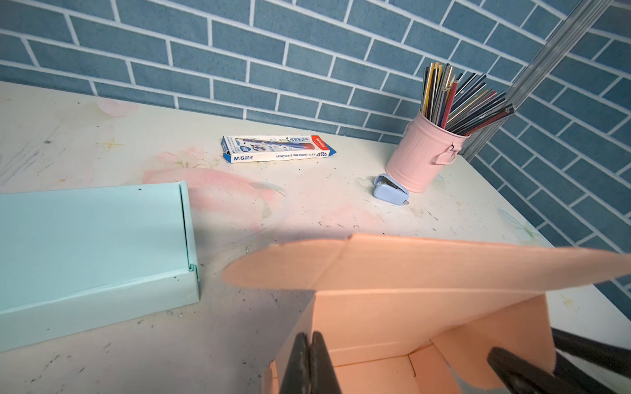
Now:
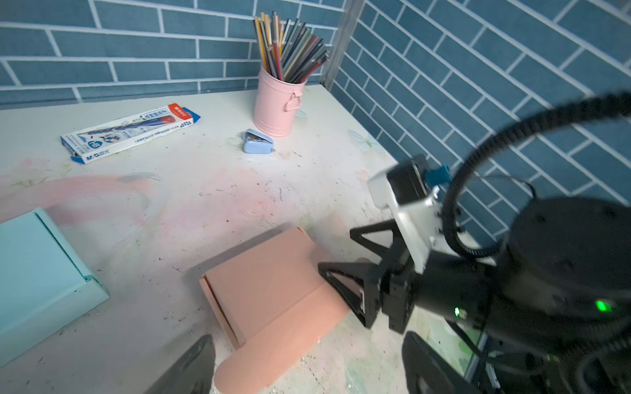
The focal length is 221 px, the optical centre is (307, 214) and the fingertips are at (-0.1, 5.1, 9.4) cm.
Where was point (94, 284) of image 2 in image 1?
[194, 277]
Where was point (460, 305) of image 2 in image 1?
out of view
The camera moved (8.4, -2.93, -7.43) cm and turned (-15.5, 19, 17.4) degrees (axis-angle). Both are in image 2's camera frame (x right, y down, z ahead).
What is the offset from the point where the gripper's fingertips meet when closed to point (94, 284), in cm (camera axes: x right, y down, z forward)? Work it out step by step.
Same point in image 1: (194, 277)
Lens distortion: small, but non-square pixels can throw off triangulation
Estimated depth ≈ 23.3 cm
Right of the camera ≈ -22.4 cm
Down from the camera ≈ 6.7 cm
Offset = (right, down, depth) − fingertips = (-22.4, 6.7, 23.3) − (-0.1, 5.1, 9.4) = (-22.3, 1.6, 13.9) cm
Would closing now pinch that exact spot? no
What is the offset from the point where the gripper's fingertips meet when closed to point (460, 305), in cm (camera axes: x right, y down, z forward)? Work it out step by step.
Same point in image 1: out of view, so can't triangulate
Estimated depth ≈ 18.7 cm
Right of the camera ≈ 13.0 cm
Down from the camera ≈ 7.2 cm
Offset = (right, down, depth) − fingertips = (13.0, 7.2, 18.7) − (-0.1, 5.1, 9.4) = (13.1, 2.1, 9.3) cm
Would closing now pinch that exact spot? no
